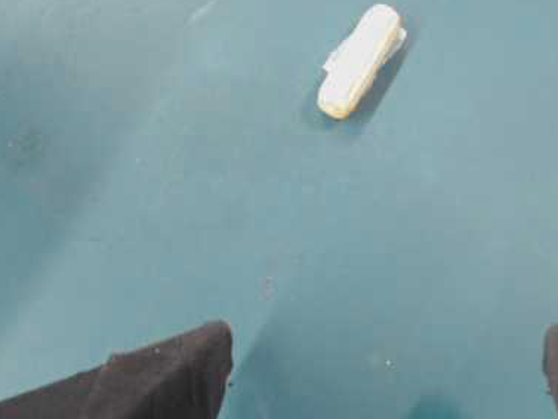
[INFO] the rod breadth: 1 centimeter
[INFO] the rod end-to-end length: 3 centimeters
